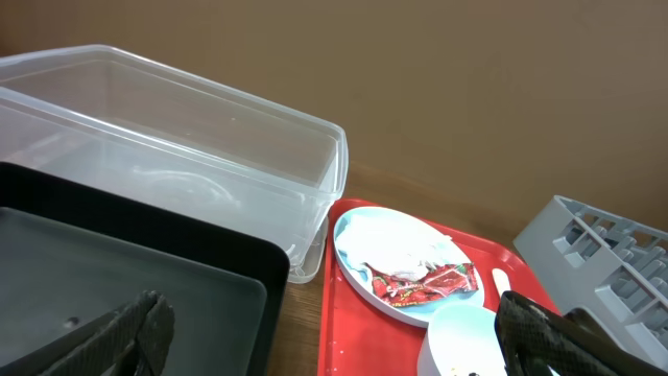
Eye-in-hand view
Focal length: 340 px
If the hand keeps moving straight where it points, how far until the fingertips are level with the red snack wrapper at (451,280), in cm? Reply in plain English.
The forward offset of the red snack wrapper at (451,280) from the gripper's fingertips along the approach axis is 22.0 centimetres.
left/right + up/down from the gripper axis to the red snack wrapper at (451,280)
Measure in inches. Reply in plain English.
The in-plane displacement from the gripper axis to the red snack wrapper at (451,280) amounts to 5.1 inches right and 7.2 inches down.
